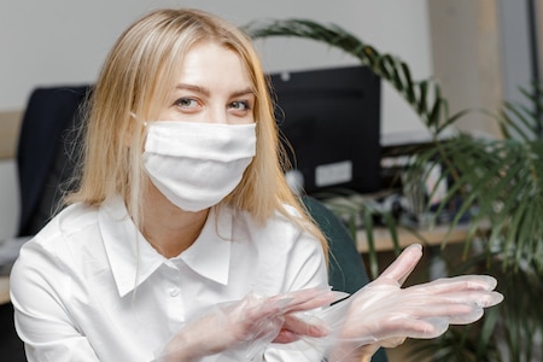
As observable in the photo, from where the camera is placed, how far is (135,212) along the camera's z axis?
4.87 feet

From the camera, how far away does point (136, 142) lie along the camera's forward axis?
143 centimetres

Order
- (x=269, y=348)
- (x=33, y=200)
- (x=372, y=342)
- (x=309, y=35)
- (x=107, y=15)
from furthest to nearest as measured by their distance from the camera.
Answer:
(x=107, y=15)
(x=33, y=200)
(x=309, y=35)
(x=269, y=348)
(x=372, y=342)

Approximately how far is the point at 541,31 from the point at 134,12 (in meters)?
1.54

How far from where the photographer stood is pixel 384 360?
167cm

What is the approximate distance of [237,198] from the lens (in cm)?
158

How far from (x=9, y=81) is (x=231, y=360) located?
3149 mm

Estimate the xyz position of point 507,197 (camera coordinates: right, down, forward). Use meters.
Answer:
(0.48, 0.03, 2.26)

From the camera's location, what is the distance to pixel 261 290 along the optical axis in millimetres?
1539

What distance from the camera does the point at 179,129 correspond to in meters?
1.42

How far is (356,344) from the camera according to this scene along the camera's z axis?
117 cm

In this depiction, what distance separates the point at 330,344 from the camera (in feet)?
3.94

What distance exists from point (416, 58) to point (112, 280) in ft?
10.4

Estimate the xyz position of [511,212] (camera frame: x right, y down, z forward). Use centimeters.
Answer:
(50, 7, 230)

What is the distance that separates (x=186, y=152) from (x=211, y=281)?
0.20 meters

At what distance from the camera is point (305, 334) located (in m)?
1.23

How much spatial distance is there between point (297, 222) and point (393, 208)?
1.44m

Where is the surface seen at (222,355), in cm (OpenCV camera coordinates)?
(-5, 19, 120)

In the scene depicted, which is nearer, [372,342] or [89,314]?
[372,342]

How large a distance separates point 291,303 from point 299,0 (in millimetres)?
3338

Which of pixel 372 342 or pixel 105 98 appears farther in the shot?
pixel 105 98

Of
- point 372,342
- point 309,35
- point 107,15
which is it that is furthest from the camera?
point 107,15

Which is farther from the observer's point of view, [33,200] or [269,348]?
[33,200]
